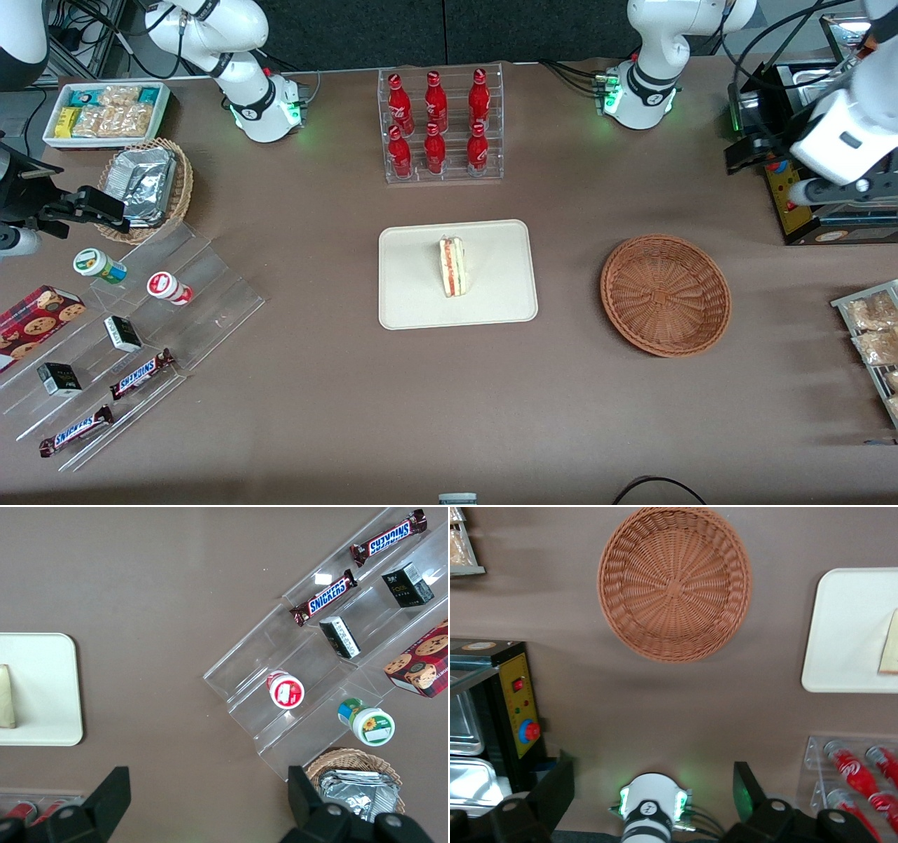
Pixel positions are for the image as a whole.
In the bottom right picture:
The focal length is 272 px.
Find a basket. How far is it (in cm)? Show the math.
Position in the image: (674, 580)
Opposite edges: (596, 585), (751, 585)
Apparent size = 751 - 596 = 155 px
Actual size ≈ 29.3 cm
Distance from the camera = focal length × actual size / apparent size = 272 × 29.3 / 155 = 51.4 cm
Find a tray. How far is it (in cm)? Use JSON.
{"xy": [842, 640], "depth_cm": 58.6}
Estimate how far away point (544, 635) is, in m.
0.62
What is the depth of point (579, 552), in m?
0.55
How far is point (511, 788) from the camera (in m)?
0.63
